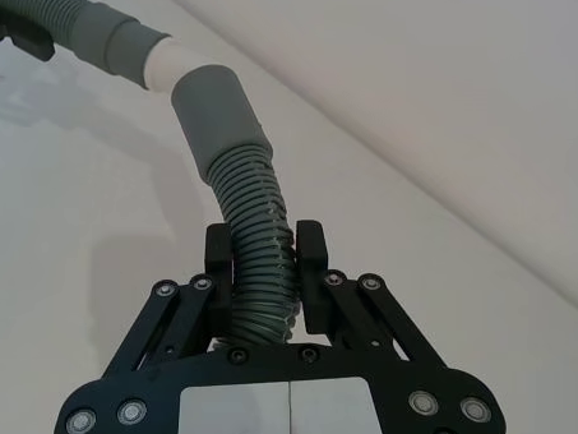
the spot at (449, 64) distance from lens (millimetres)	381
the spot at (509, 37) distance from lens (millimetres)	345
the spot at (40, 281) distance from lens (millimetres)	276
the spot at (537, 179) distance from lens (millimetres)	388
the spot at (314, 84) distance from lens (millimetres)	461
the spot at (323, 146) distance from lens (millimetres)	410
